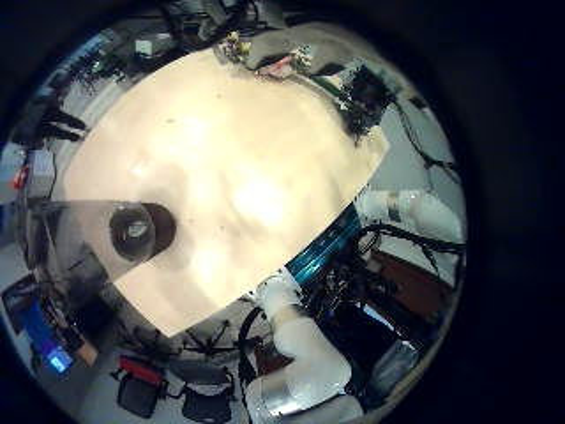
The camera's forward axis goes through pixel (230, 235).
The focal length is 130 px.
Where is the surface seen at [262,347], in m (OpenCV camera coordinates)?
(0.379, 1.315, 1.225)

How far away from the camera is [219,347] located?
4.075 ft

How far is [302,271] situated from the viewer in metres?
0.380

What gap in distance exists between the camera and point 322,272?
15.37 inches

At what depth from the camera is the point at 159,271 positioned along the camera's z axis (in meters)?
0.313

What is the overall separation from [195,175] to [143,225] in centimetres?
16.2

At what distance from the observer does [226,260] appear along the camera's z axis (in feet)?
1.023

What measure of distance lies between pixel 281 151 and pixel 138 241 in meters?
0.343

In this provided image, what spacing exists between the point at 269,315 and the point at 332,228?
12.99 inches

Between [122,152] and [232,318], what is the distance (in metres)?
1.434

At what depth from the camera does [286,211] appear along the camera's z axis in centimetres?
29.4

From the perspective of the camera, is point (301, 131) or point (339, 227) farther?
point (339, 227)

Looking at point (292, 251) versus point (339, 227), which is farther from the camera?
point (339, 227)

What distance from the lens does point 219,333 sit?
3.624 feet

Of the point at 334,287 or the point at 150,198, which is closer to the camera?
the point at 150,198

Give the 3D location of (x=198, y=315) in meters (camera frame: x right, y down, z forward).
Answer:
(-0.090, 0.232, 0.340)

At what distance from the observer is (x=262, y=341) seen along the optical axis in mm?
1197

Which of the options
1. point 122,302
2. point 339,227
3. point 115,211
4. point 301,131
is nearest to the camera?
point 115,211

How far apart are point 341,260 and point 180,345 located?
5.881ft

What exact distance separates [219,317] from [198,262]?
112.8cm

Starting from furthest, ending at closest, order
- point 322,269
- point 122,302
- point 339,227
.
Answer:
point 122,302, point 322,269, point 339,227

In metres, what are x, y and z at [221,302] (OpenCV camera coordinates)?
(-0.022, 0.184, 0.333)

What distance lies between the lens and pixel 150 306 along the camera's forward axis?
33.4 cm
